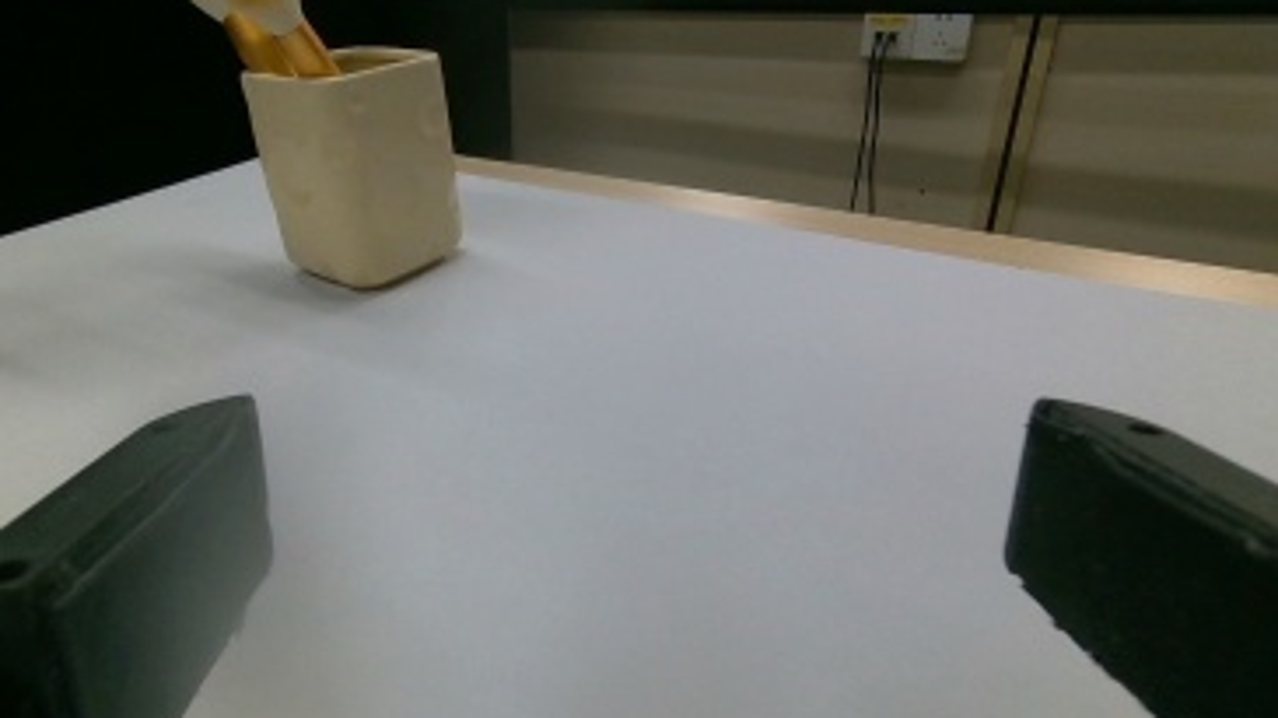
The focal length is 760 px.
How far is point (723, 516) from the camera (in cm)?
23.5
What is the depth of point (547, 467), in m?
0.262
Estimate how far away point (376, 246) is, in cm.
38.7
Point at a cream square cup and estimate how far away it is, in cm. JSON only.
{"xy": [351, 138], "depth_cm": 35.7}
